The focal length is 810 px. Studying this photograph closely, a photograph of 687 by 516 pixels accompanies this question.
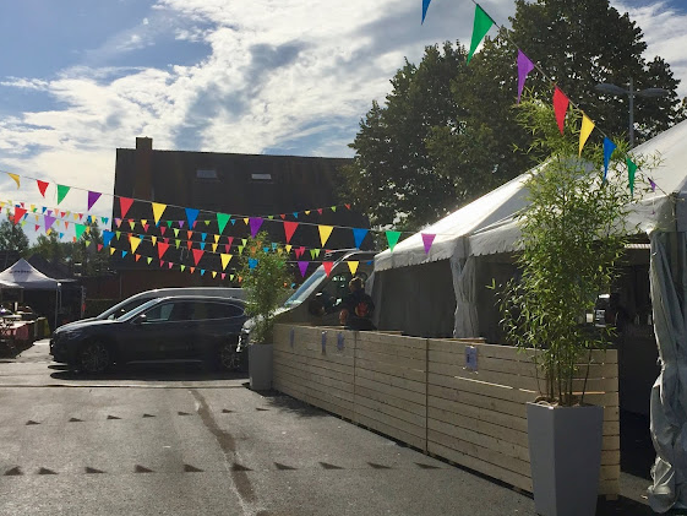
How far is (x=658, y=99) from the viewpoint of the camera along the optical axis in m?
26.1

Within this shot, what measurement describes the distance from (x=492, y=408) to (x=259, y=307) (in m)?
7.59

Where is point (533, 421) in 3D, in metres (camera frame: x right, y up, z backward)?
(1.40, -1.20, -5.98)

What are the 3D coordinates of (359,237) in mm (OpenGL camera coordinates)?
(279, 366, -14281)

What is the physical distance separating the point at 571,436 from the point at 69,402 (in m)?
8.38

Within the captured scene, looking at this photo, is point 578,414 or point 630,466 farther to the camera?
point 630,466

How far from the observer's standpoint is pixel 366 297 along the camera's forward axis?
12027mm

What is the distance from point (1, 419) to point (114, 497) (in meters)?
4.65

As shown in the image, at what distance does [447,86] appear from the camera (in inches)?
1578

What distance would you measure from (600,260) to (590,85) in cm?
2179

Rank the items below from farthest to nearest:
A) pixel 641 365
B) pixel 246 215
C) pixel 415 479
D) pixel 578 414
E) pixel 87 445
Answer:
1. pixel 246 215
2. pixel 641 365
3. pixel 87 445
4. pixel 415 479
5. pixel 578 414

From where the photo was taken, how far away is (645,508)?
624 centimetres

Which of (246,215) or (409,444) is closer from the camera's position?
(409,444)

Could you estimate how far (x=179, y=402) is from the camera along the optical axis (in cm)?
1196

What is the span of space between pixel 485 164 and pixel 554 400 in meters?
23.2

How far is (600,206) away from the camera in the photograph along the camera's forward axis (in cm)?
620

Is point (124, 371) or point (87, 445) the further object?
point (124, 371)

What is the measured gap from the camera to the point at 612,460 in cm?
635

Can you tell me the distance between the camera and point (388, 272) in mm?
16388

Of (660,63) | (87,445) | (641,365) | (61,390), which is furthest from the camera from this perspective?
(660,63)

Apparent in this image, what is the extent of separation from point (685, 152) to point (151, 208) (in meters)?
38.2

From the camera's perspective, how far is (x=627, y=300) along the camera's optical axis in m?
12.3

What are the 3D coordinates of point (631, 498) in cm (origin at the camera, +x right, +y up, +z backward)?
(231, -193, -654)
